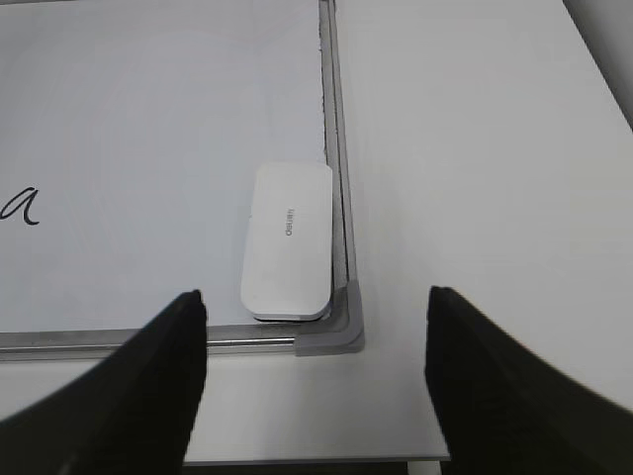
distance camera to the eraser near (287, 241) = 355 millimetres.
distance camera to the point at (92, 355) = 339 millimetres.
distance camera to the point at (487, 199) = 408 millimetres.
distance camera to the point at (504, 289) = 361 millimetres.
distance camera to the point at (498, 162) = 431 millimetres.
